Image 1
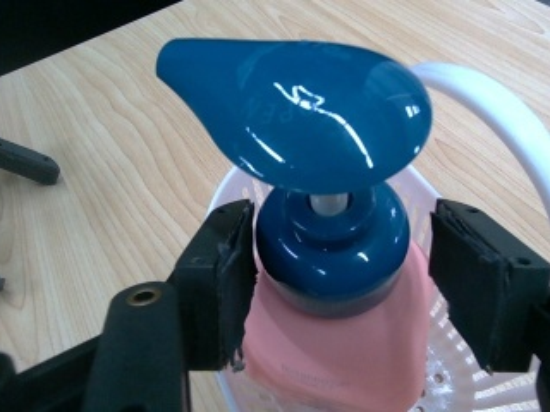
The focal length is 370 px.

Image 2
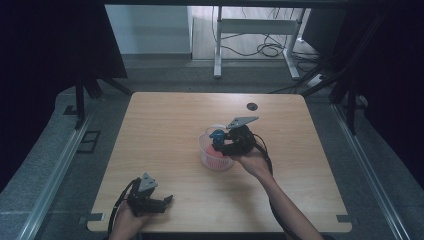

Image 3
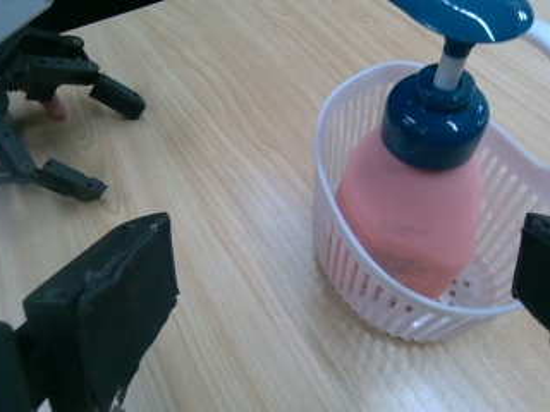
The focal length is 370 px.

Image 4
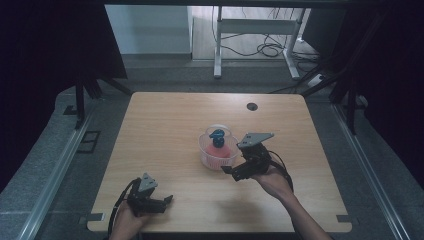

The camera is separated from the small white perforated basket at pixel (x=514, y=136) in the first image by 0.084 metres.
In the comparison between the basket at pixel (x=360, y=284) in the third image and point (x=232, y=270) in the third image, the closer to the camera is the basket at pixel (x=360, y=284) in the third image.
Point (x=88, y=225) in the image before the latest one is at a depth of 0.278 metres.
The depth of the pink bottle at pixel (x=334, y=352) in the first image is 0.102 metres.
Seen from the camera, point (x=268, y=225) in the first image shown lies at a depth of 0.080 metres.
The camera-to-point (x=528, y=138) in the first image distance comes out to 0.083 metres.
